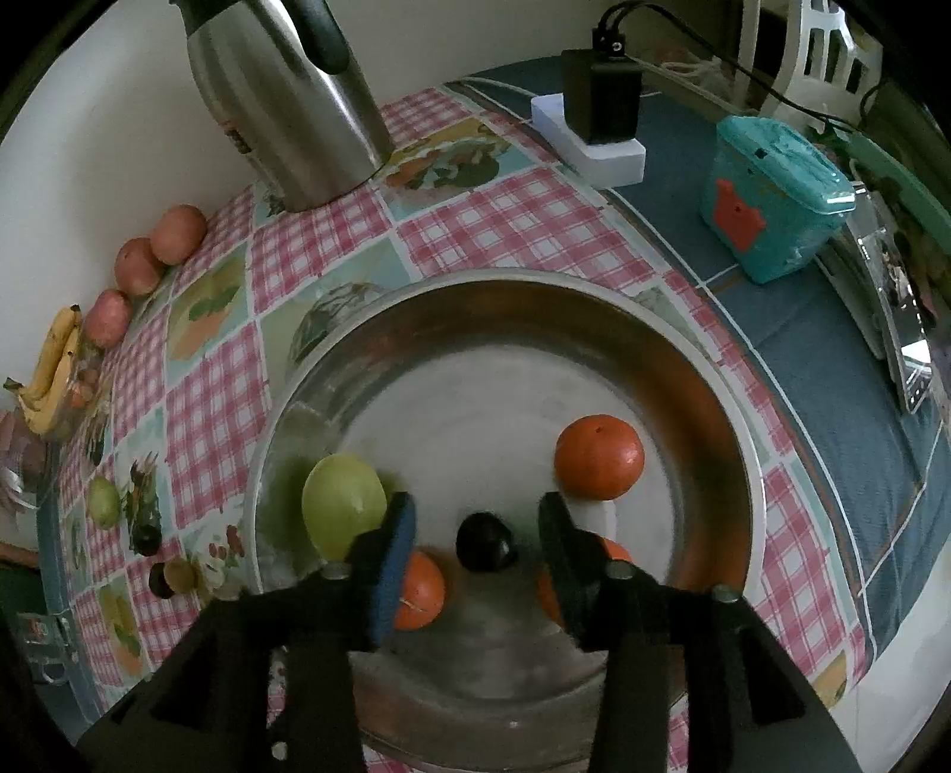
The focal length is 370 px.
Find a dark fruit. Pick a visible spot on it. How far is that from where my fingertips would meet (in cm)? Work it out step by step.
Where the fingertips would meet: at (477, 509), depth ≈ 12.9 cm
Dark fruit: at (483, 540), depth ≈ 13.4 cm
Forward = object depth - fingertip depth = 13.4 - 12.9 = 0.5 cm
Right of the fingertips ≈ 0.3 cm
Down from the fingertips ≈ 1.4 cm
Straight-line distance = √(forward² + right² + down²) = √(0.5² + 0.3² + 1.4²) = 1.5 cm
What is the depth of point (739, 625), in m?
0.05
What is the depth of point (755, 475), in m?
0.11
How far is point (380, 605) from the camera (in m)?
0.07
